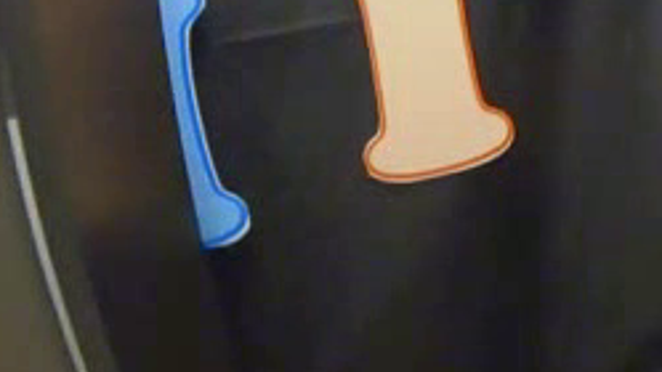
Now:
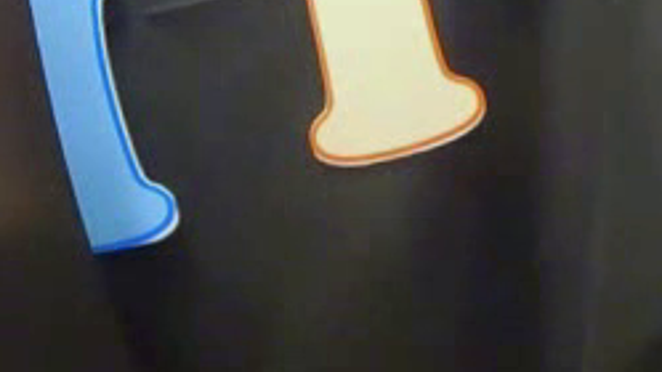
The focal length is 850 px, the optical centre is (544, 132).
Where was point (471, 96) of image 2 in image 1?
[503, 126]
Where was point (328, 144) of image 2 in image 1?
[380, 163]
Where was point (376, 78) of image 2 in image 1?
[423, 107]
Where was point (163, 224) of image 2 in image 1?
[237, 229]
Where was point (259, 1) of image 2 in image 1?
[323, 36]
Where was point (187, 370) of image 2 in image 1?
[259, 355]
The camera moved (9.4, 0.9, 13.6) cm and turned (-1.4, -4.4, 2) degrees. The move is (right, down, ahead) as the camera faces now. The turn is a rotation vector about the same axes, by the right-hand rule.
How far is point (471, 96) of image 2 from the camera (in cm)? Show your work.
Same point in image 1: (503, 126)
Lens distortion: small
Corrected for the turn = (503, 126) rotated by (1.4, 4.4, -2) degrees = (568, 106)
Disparity in x = 568 − 471 = 97 px
Pixels from centre = 568 − 544 = 24 px
Depth = (focal length × move right − pixels from centre × move ahead) / disparity = (850 × 9.4 − 24 × 13.6) / 97 = (7990 − 326.4) / 97 = 7663.6 / 97 = 79.0 cm
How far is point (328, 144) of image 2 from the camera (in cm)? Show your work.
Same point in image 1: (380, 163)
Lens distortion: small
Corrected for the turn = (380, 163) rotated by (1.4, 4.4, -2) degrees = (448, 146)
Disparity in x = 448 − 328 = 120 px
Pixels from centre = 448 − 544 = -96 px
Depth = (focal length × move right − pixels from centre × move ahead) / disparity = (850 × 9.4 − (-96) × 13.6) / 120 = (7990 − (-1305.6)) / 120 = 9295.6 / 120 = 77.5 cm
